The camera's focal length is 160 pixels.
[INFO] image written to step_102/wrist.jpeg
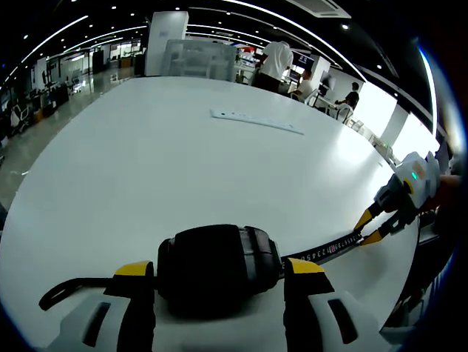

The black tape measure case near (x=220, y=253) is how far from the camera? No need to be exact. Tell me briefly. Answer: Depth: 7 cm.
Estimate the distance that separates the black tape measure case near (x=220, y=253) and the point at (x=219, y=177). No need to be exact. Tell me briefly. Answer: About 16 cm.
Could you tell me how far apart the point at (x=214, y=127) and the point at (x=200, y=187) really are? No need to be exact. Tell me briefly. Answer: Estimated: 18 cm.
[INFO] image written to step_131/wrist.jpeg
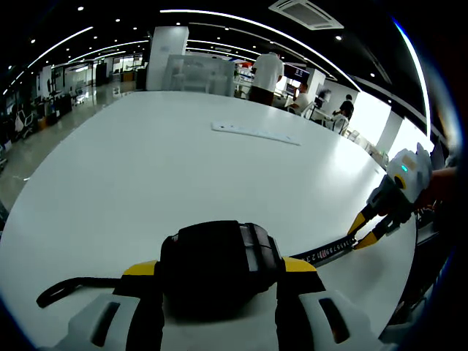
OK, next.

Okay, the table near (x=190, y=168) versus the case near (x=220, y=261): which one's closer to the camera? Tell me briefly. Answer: The nearer one is the case.
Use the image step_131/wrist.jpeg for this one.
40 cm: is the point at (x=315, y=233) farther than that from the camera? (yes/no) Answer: no
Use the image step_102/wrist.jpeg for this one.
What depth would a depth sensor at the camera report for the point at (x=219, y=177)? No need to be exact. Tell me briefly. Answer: The depth is 22 cm.
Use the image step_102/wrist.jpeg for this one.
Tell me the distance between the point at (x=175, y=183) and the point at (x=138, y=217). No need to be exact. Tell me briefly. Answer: Looks like 7 cm.
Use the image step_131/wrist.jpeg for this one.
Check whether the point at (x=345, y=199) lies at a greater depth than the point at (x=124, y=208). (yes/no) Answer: yes
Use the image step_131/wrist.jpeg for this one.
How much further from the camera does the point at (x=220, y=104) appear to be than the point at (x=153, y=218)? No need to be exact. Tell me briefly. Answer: Close to 48 cm.
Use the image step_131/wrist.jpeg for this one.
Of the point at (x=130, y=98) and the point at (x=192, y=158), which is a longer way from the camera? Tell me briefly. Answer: The point at (x=130, y=98) is more distant.
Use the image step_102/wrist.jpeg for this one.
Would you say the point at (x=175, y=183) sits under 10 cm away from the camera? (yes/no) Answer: no
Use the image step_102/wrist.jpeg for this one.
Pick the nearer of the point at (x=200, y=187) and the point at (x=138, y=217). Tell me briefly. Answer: The point at (x=138, y=217), I think.
